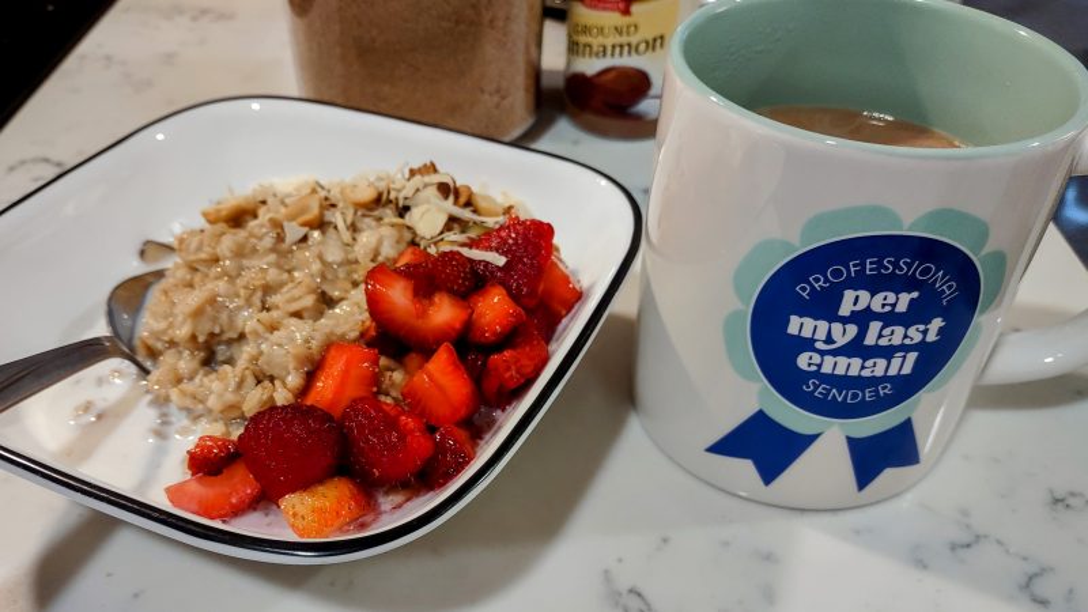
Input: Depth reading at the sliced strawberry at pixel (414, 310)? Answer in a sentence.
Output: From the lens, the sliced strawberry at pixel (414, 310) is about 408 mm away.
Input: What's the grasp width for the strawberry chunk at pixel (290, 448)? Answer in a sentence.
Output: Edge to edge, the strawberry chunk at pixel (290, 448) spans 27 mm.
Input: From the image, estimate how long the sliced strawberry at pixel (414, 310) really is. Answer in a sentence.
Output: Tip to tip, the sliced strawberry at pixel (414, 310) measures about 30 mm.
